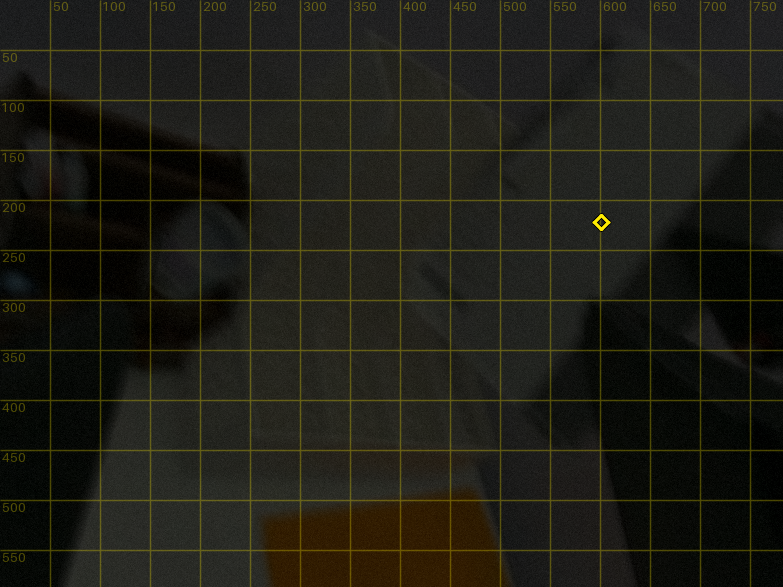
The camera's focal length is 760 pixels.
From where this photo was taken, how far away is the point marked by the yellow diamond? about 19.6 in
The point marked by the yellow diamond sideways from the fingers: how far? 5.9 in to the right
